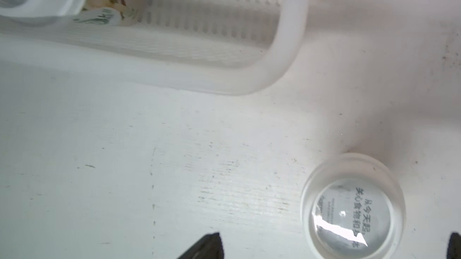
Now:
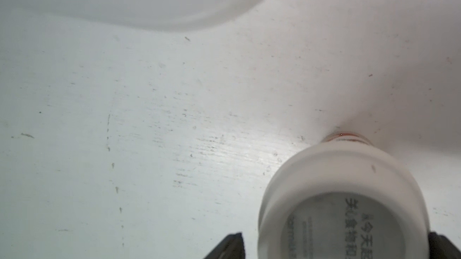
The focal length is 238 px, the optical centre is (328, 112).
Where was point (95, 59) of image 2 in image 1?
[150, 109]
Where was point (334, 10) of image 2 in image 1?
[314, 73]
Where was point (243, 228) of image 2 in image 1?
[250, 233]
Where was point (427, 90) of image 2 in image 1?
[379, 123]
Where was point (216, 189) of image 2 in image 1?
[231, 202]
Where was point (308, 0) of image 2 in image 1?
[298, 67]
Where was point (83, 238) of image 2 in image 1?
[120, 249]
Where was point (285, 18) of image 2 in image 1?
[283, 78]
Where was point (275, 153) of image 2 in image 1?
[275, 172]
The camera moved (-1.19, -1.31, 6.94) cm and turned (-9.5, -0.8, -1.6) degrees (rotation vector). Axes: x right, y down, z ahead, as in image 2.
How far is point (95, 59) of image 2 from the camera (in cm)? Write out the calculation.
Same point in image 1: (150, 109)
Lens distortion: small
Without the rotation = (150, 109) rotated by (9.5, 0.8, 1.6) degrees = (153, 64)
Disparity in x = 153 − 95 = 58 px
Pixels from centre = 153 − 328 = -175 px
Depth = (focal length × move right − pixels from centre × move ahead) / disparity = (238 × (-1.19) − (-175) × 6.94) / 58 = (-283.22 − (-1214.5)) / 58 = 931.28 / 58 = 16.1 cm
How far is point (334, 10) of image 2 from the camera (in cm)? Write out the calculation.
Same point in image 1: (314, 73)
Lens distortion: small, but non-square pixels can throw off triangulation
Estimated depth ≈ 14.4 cm
